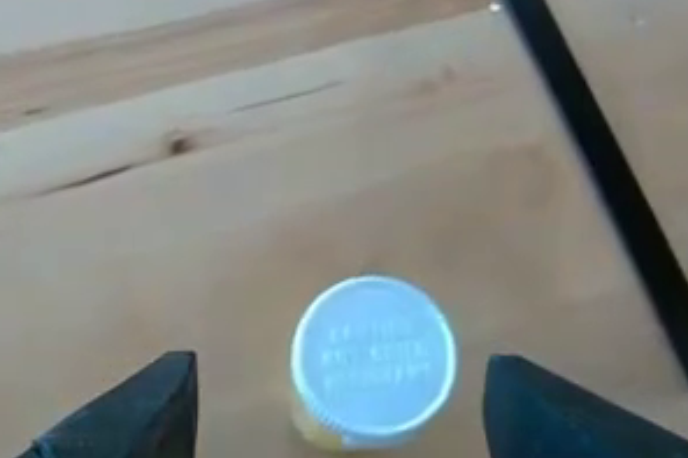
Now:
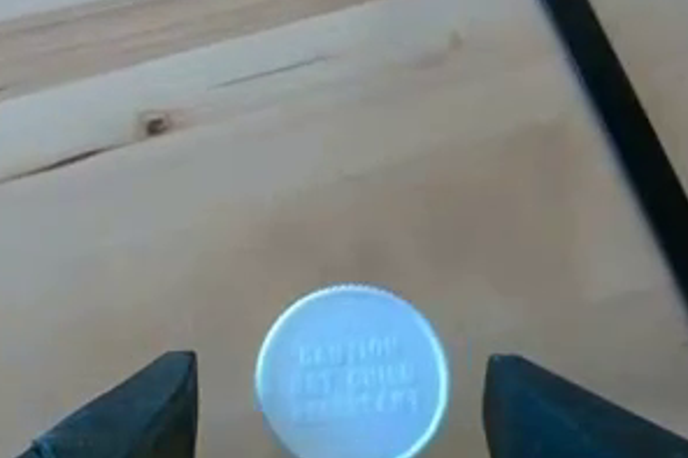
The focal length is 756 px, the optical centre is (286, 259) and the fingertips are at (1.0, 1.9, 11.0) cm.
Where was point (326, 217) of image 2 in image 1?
[332, 227]
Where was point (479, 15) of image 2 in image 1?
[469, 49]
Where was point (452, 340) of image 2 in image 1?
[457, 327]
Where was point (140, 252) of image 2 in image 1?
[165, 258]
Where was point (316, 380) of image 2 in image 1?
[343, 355]
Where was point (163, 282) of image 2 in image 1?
[185, 285]
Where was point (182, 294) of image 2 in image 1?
[201, 295]
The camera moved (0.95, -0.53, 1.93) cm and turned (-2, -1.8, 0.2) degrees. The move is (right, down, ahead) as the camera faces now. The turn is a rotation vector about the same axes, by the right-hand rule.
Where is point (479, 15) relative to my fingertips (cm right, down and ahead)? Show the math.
Same point in image 1: (469, 49)
Lens distortion: small
With the camera's turn undone = (469, 49) rotated by (2, 1.8, -0.2) degrees = (496, 18)
Shift in x = 496 - 479 = 17 px
Pixels from centre = 496 - 286 = 210 px
Depth = (focal length · move right - pixels from centre · move ahead) / shift = (756 · 0.95 - 210 · 1.93) / 17 = (718.2 - 405.3) / 17 = 312.9 / 17 = 18.4 cm
Right of the camera = (x - centre x) · depth / focal length = (479 - 286) · 18.4 / 756 = 4.7 cm
Down from the camera = (y - centre y) · depth / focal length = (15 - 259) · 18.4 / 756 = -5.9 cm
Offset = (right, down, depth) - fingertips = (4.7, -5.9, 18.4) - (1.0, 1.9, 11.0) = (3.7, -7.8, 7.4) cm
Would closing now pinch that exact spot? no
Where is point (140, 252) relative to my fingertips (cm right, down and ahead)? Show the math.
Same point in image 1: (165, 258)
Lens distortion: small
With the camera's turn undone = (165, 258) rotated by (2, 1.8, -0.2) degrees = (189, 232)
Shift in x = 189 - 140 = 49 px
Pixels from centre = 189 - 286 = -97 px
Depth = (focal length · move right - pixels from centre · move ahead) / shift = (756 · 0.95 - (-97) · 1.93) / 49 = (718.2 - (-187.21)) / 49 = 905.41 / 49 = 18.5 cm
Right of the camera = (x - centre x) · depth / focal length = (140 - 286) · 18.5 / 756 = -3.6 cm
Down from the camera = (y - centre y) · depth / focal length = (252 - 259) · 18.5 / 756 = -0.2 cm
Offset = (right, down, depth) - fingertips = (-3.6, -0.2, 18.5) - (1.0, 1.9, 11.0) = (-4.6, -2.1, 7.5) cm
Would closing now pinch that exact spot? no
